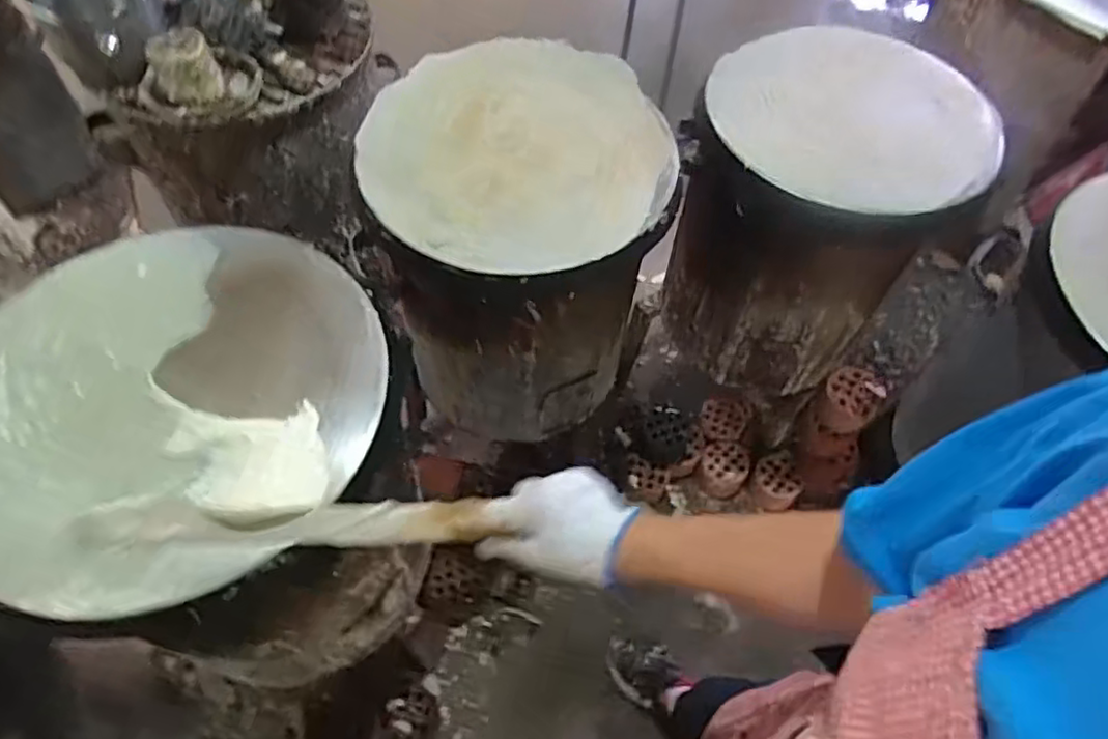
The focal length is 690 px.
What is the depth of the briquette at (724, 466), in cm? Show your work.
Edges: (724, 440), (724, 499)
Real size ≈ 12.1 cm
Apparent size = 499 - 440 = 59 px
Depth = focal length * real size / apparent size = 690 * 12.1 / 59 = 141.5 cm
